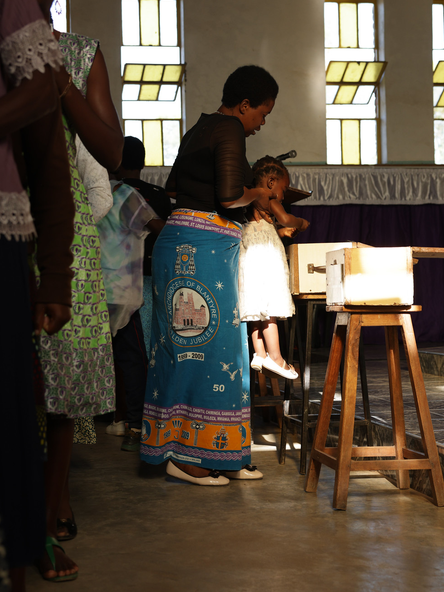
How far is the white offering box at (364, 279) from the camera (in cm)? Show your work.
Edge pixels: (325, 276), (412, 276)
Real span ≈ 33.4 cm
Span in the image = 412 − 325 = 87 px
Focal length ≈ 700 px
Depth = focal length × real span ÷ span in the image = 700 × 33.4 ÷ 87 = 268.7 cm
